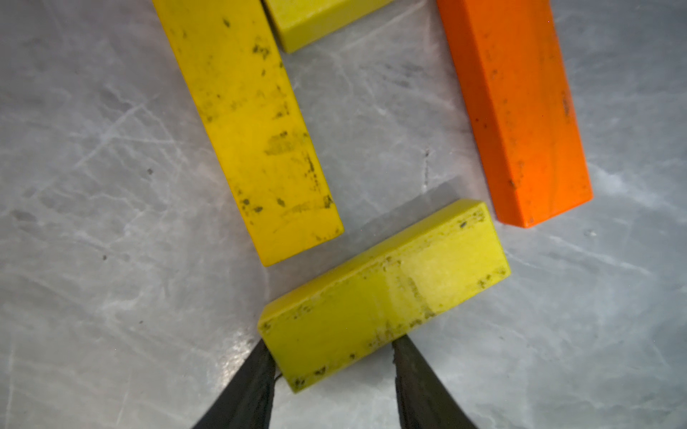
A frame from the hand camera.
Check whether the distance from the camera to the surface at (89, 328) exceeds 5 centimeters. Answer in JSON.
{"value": true}

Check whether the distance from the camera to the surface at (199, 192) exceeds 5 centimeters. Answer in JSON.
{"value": true}

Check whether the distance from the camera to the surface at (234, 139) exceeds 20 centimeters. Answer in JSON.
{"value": false}

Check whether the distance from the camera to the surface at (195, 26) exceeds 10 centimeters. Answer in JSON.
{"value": false}

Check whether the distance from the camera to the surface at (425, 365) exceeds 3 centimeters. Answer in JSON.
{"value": true}

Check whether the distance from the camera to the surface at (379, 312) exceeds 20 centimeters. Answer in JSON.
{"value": false}

